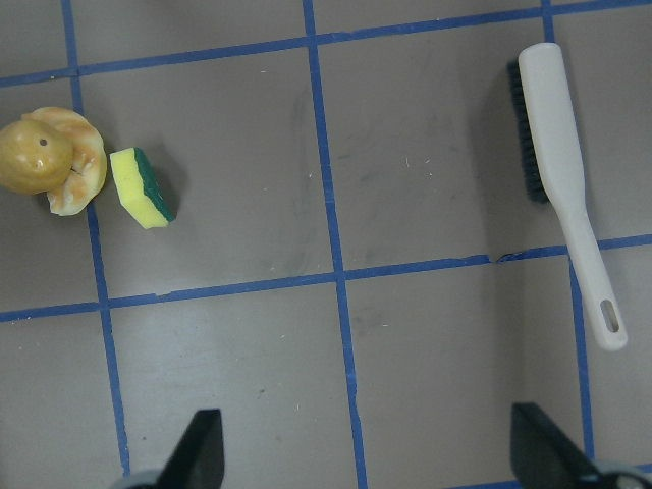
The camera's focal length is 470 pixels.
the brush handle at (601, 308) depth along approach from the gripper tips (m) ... 0.250
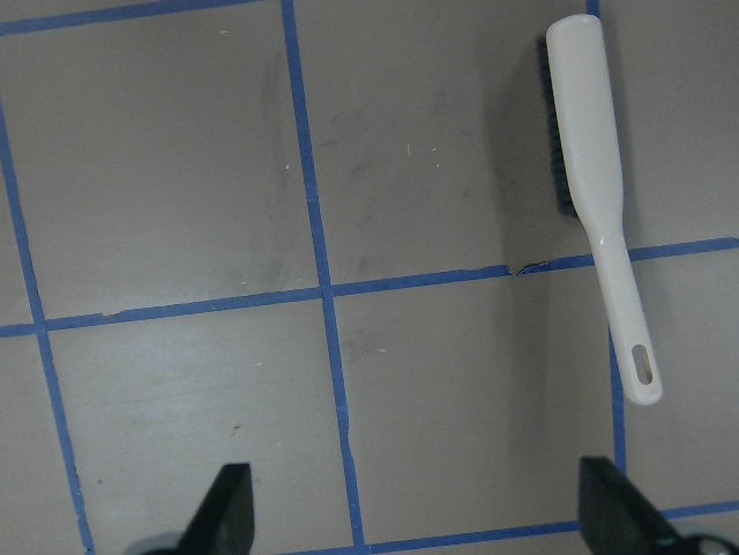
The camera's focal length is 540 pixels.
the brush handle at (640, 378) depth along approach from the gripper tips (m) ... 0.220
